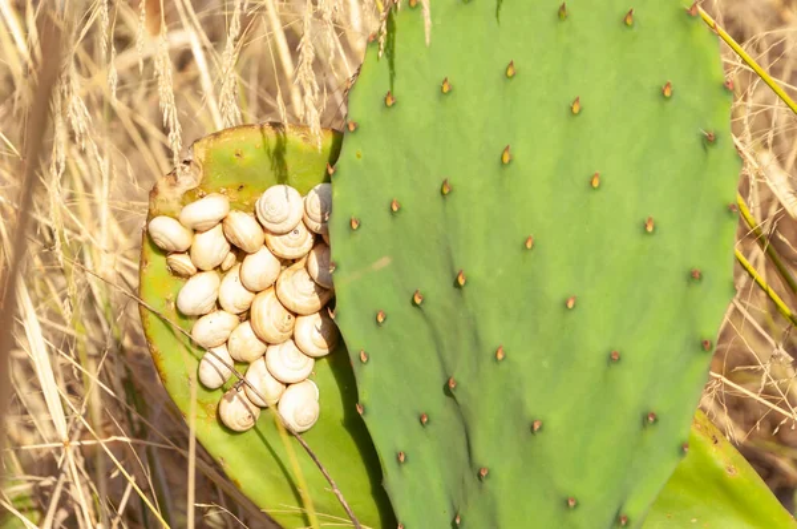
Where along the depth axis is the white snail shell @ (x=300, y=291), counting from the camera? Approximately 52.1 centimeters
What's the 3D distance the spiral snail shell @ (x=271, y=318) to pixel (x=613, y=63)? Approximately 14.3 centimeters
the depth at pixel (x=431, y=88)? Approximately 49.5 centimeters
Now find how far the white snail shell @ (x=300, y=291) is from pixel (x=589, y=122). Approximately 11.4 centimeters
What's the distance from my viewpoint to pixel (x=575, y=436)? Approximately 48.9 centimeters
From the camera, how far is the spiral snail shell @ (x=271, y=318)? Approximately 52.2 centimeters
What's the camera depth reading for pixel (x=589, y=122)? Approximately 48.6 centimeters
